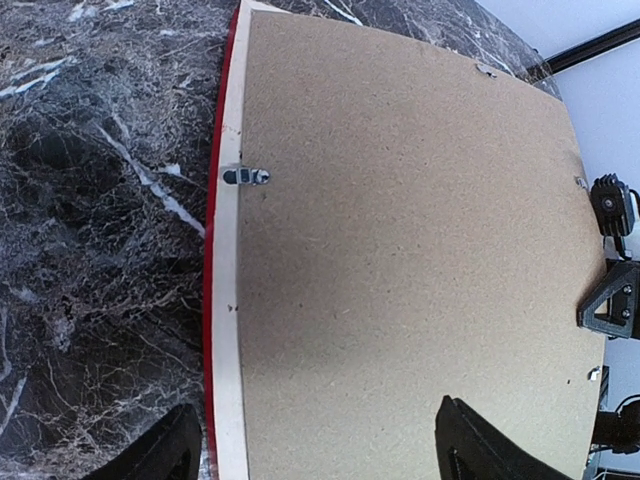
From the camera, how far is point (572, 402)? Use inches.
~7.8 in
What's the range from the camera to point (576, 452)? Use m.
~0.193 m
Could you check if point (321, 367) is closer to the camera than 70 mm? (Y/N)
N
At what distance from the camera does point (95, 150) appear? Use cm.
~14.8 cm
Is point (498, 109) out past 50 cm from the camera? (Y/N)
N
